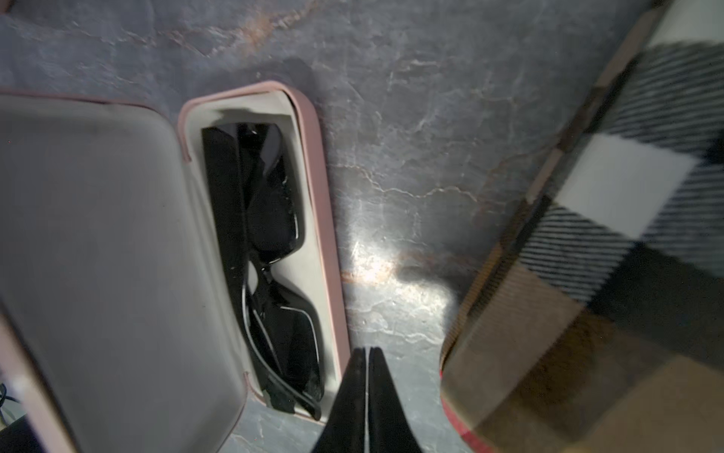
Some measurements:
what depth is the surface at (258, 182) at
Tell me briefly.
Depth: 11.1 centimeters.

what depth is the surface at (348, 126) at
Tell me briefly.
Depth: 10.6 centimeters.

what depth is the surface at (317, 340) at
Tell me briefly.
Depth: 14.5 centimeters.

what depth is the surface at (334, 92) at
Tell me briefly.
Depth: 10.3 centimeters.

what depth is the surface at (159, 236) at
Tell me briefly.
Depth: 11.1 centimeters.

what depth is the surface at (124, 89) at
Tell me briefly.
Depth: 14.1 centimeters.

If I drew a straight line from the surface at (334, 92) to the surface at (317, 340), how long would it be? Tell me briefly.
Best guess: 12.1 centimeters.

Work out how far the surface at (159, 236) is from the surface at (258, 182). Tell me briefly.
Best guess: 4.9 centimeters.

